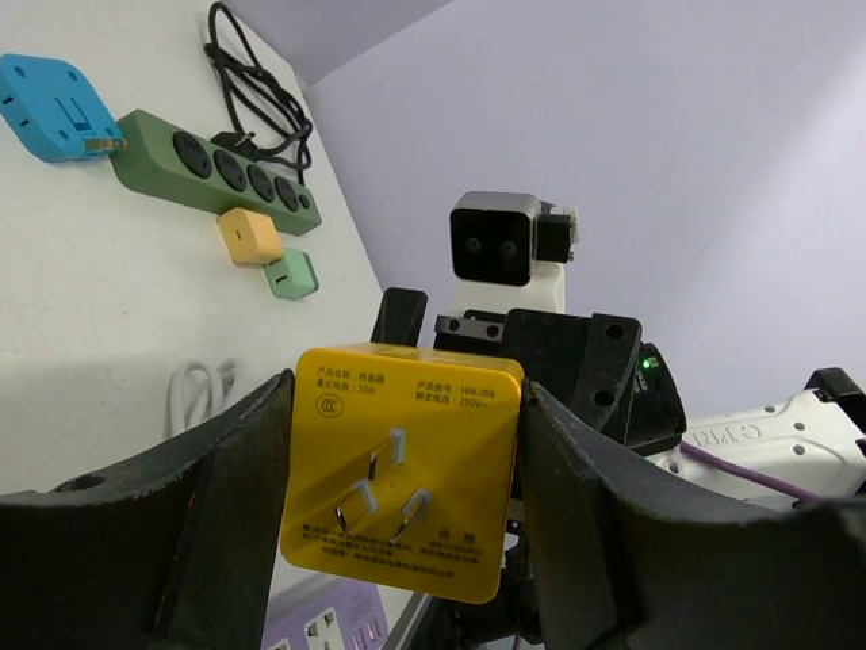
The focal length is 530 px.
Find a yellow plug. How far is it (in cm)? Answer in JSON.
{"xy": [251, 237], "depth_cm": 43.0}
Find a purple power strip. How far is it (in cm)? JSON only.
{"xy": [356, 601], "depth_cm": 35.2}
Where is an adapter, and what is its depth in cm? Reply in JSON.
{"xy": [52, 107], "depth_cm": 29.3}
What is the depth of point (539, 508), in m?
0.12
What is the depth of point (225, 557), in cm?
9.4
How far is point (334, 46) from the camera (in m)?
0.81
